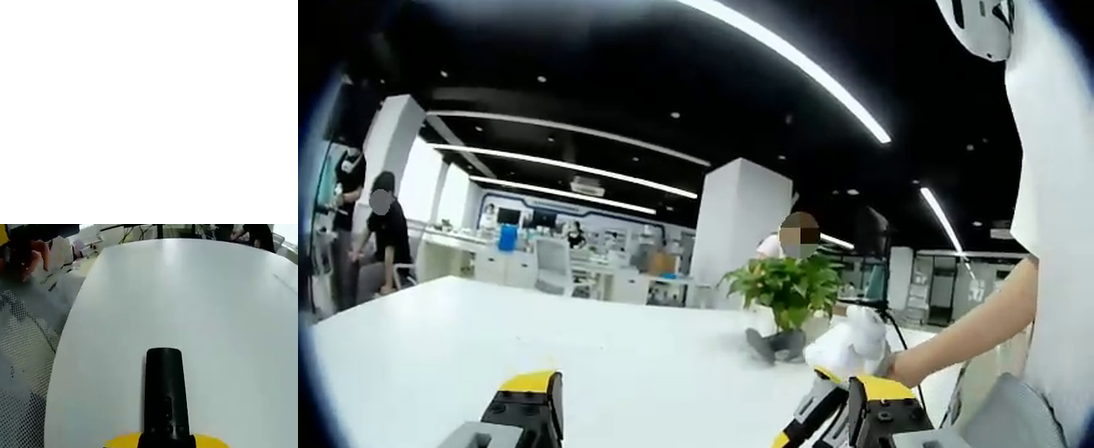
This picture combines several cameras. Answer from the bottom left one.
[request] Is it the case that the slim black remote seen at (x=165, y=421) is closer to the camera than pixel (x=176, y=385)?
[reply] yes
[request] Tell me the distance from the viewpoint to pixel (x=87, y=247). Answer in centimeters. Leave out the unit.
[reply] 329.2
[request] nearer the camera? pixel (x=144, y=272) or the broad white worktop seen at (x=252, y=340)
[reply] broad white worktop seen at (x=252, y=340)
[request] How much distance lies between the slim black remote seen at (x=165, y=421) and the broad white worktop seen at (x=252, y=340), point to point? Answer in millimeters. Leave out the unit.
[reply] 160
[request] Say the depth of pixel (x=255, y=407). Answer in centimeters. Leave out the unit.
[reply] 11.5
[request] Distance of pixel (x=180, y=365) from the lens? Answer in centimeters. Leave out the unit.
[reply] 14.3
